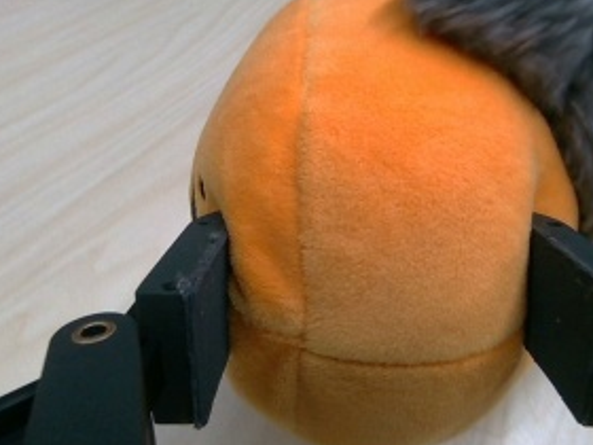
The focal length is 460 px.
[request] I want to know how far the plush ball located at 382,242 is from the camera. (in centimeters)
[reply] 7.7 cm
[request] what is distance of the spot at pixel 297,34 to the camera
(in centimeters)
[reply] 8.9 cm
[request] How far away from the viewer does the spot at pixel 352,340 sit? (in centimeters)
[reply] 7.8 cm
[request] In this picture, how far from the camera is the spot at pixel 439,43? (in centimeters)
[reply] 8.4 cm
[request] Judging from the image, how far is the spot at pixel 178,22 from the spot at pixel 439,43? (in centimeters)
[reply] 32.2 cm
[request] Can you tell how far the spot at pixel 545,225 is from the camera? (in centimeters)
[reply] 8.4 cm
